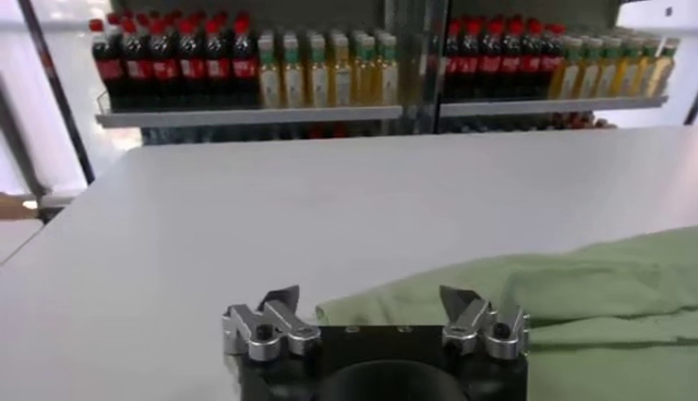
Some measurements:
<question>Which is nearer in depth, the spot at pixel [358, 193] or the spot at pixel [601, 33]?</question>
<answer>the spot at pixel [358, 193]</answer>
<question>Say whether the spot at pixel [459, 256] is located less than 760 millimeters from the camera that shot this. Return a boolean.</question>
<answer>true</answer>
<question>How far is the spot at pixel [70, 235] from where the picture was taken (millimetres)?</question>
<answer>390 millimeters</answer>
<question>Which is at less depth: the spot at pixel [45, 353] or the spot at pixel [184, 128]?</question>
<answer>the spot at pixel [45, 353]</answer>
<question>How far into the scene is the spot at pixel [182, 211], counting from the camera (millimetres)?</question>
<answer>439 millimeters</answer>
